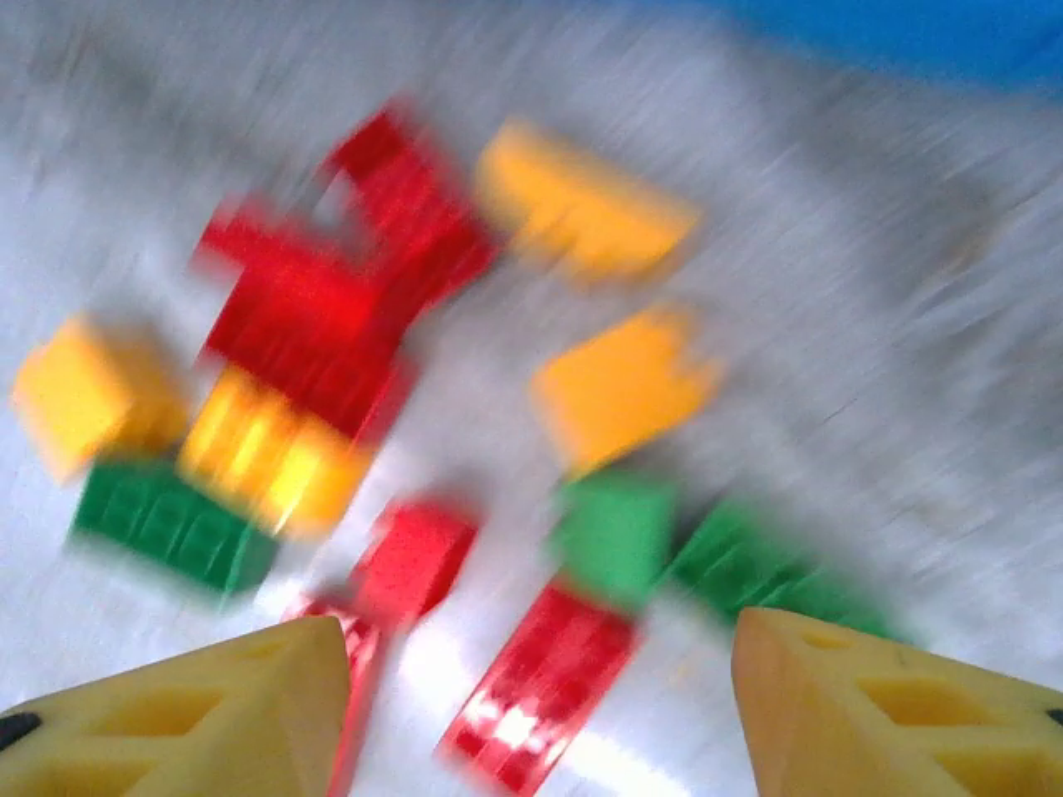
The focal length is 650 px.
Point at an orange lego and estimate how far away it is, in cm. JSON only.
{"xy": [93, 391], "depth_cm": 20.9}
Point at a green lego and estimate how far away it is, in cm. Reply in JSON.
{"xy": [138, 505], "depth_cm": 21.5}
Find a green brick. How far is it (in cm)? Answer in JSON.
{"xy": [733, 565], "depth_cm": 17.9}
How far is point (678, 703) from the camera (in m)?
0.200
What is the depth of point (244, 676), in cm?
7.2
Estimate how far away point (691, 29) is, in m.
0.210
